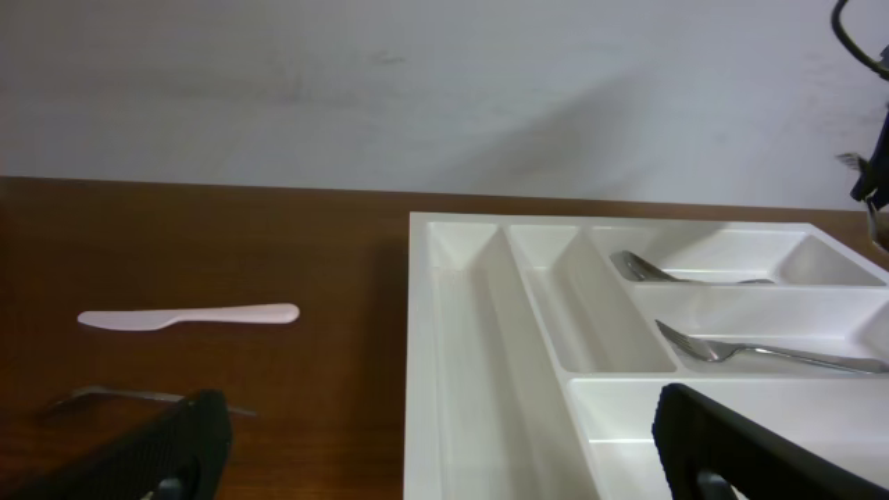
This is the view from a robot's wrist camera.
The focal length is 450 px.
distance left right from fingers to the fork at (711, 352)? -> 21.7 cm right to line up with the fork at (711, 352).
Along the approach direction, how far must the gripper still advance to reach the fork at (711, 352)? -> 22.2 cm or so.
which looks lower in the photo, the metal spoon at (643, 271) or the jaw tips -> In the photo, the jaw tips appear lower than the metal spoon at (643, 271).
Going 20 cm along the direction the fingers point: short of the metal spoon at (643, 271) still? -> Yes
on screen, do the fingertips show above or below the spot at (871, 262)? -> The fingertips appear below the spot at (871, 262) in the picture.
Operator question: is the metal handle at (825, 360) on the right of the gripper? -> Yes
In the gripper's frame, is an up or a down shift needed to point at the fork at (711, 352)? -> In the gripper's frame, pointing straight at the fork at (711, 352) requires the gripper to move down.
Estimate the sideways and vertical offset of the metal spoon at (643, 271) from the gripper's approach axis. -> The sideways and vertical offset from the gripper's axis to the metal spoon at (643, 271) is 19.6 cm right and 14.2 cm down.
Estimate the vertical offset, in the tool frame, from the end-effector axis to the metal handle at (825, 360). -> The TCP, moving up or down in the tool frame to center on the metal handle at (825, 360), needs to go 17.1 cm down.
